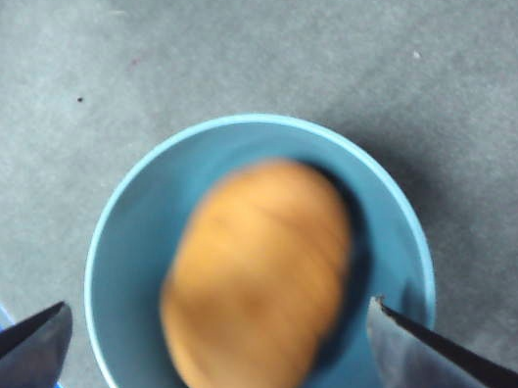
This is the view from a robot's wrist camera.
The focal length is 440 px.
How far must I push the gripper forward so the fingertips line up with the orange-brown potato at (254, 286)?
0.7 in
